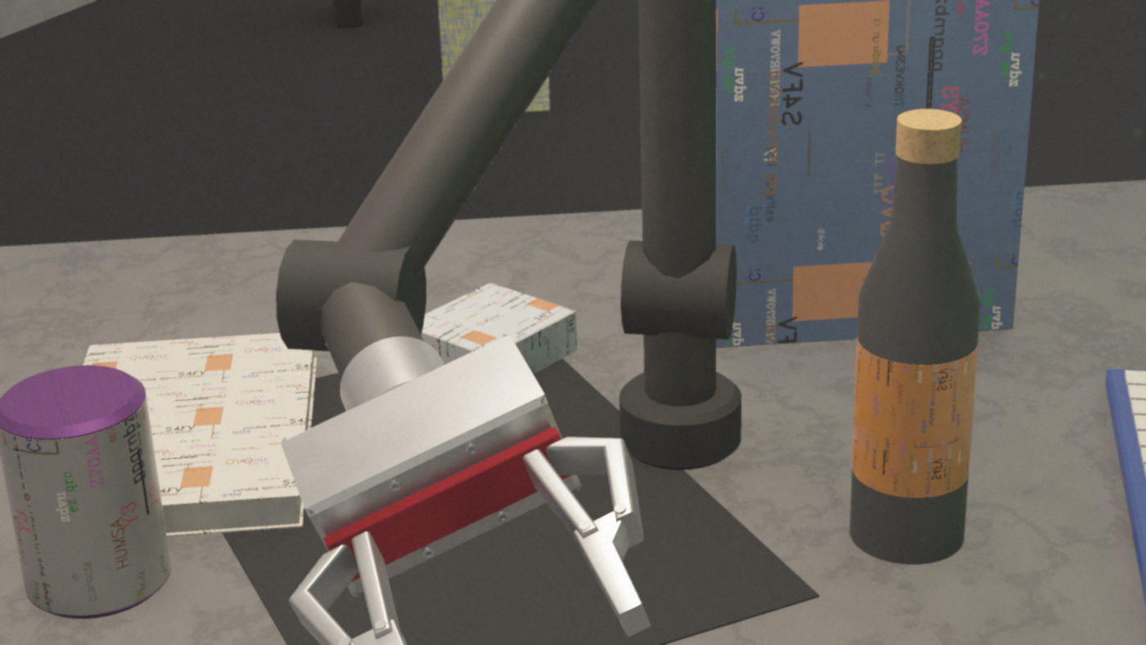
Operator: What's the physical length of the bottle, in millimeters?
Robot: 235
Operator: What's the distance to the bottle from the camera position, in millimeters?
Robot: 903
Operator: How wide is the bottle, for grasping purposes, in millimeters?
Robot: 59
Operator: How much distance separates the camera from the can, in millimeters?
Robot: 896
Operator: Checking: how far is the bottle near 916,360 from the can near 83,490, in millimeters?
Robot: 410
